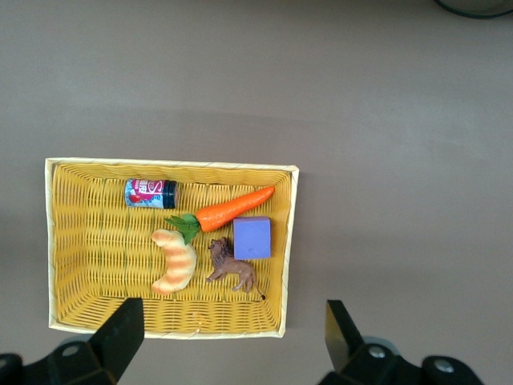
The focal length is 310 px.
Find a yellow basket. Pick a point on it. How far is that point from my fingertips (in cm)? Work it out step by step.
Where the fingertips would meet: pixel (238, 306), depth ≈ 16.4 cm
Yellow basket: pixel (53, 241), depth ≈ 48.8 cm
Forward = object depth - fingertip depth = 48.8 - 16.4 = 32.4 cm
Right of the fingertips ≈ -31.5 cm
Down from the fingertips ≈ 1.6 cm
Straight-line distance = √(forward² + right² + down²) = √(32.4² + (-31.5)² + 1.6²) = 45.2 cm
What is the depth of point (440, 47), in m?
0.552
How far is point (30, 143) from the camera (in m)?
0.523
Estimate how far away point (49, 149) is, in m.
0.526
